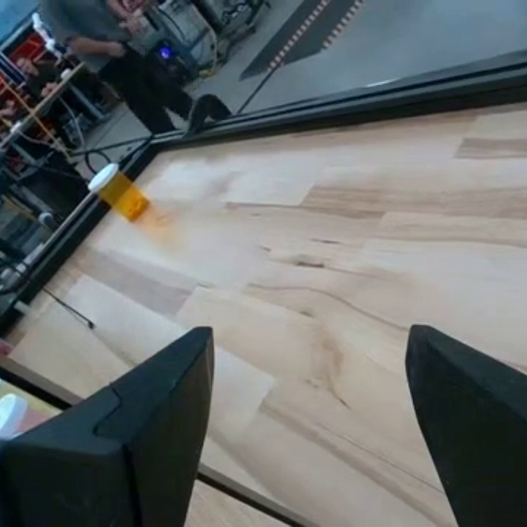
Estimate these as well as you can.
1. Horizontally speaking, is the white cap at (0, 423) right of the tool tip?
No
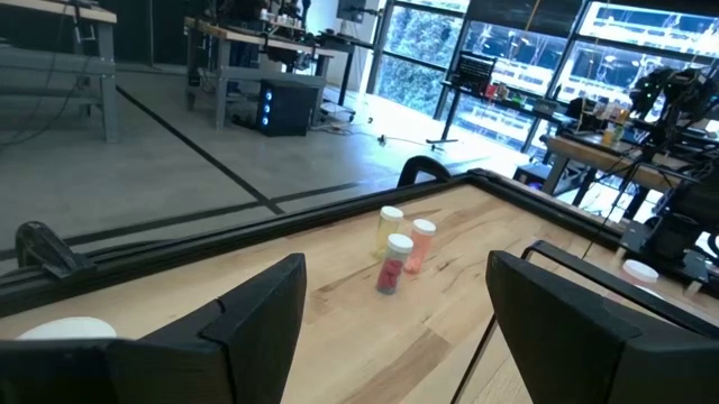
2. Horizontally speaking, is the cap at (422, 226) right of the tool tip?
Yes
